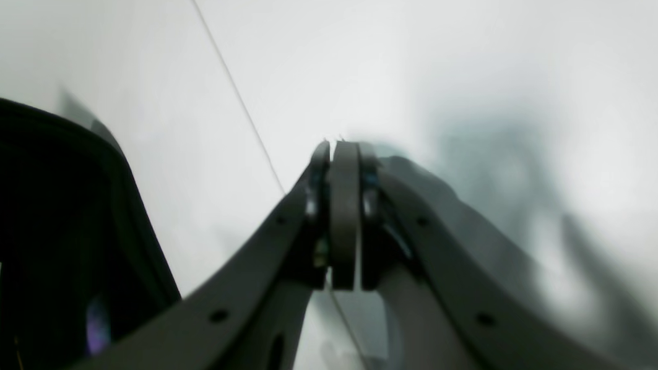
> So how far away from us is the spot at column 46, row 189 in this picture?
The camera is 21.9 centimeters from the spot at column 46, row 189.
> Tell me the distance from the viewpoint to the point at column 174, row 182.
18.4 centimeters, roughly.
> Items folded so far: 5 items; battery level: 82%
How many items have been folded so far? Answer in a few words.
5 items
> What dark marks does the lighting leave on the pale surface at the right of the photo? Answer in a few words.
Soft, blurry shadows
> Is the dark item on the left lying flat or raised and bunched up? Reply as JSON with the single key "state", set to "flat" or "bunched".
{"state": "bunched"}
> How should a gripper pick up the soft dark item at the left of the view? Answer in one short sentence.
Pinch a fold or edge of the fabric gently and lift it slowly.
